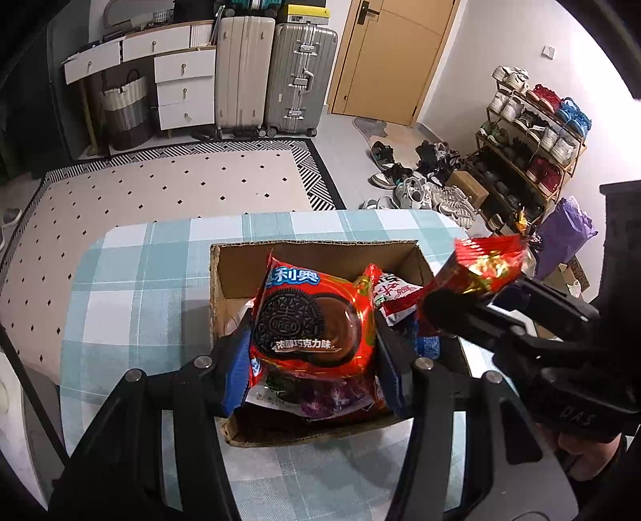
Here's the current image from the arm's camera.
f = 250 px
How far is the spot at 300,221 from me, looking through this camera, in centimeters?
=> 42.5
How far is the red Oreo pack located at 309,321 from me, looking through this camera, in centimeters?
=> 9.6
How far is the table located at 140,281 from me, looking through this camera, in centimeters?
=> 30.0
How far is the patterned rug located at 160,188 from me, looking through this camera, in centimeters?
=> 115.8
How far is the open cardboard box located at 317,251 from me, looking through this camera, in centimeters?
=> 25.6
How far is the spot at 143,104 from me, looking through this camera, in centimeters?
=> 111.6
